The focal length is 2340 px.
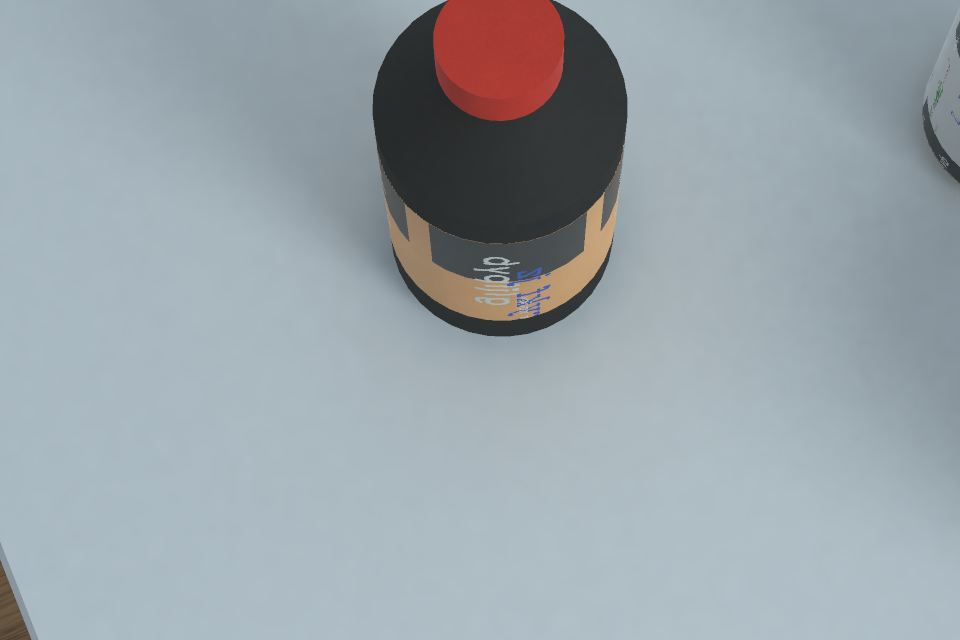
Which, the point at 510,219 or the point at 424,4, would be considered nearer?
the point at 510,219

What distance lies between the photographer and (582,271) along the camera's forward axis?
2.037 ft

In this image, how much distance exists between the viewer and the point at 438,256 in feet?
1.959

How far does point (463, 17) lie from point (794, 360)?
163mm

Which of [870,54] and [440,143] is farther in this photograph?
[870,54]

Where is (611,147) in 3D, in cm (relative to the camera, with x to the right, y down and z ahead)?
(3.2, -4.2, 56.6)

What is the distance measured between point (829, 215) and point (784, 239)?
0.015 metres

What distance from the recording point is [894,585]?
2.053 ft

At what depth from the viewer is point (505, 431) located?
0.640m

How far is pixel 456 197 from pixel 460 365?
96 mm

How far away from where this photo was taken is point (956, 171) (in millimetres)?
651

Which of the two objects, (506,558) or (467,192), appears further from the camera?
(506,558)

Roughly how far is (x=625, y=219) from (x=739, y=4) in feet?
0.244

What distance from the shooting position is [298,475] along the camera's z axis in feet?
2.091

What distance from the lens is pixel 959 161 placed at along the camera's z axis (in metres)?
0.645

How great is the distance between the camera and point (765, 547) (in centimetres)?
63.0

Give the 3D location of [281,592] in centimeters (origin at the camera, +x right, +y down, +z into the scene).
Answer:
(-5.3, 7.3, 62.8)
